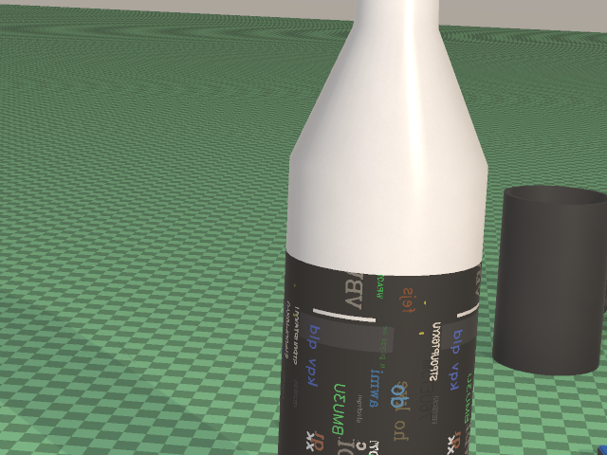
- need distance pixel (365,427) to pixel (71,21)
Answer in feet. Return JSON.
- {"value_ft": 13}
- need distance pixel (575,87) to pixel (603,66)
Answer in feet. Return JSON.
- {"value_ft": 2}
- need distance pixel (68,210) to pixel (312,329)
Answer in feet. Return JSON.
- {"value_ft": 3}
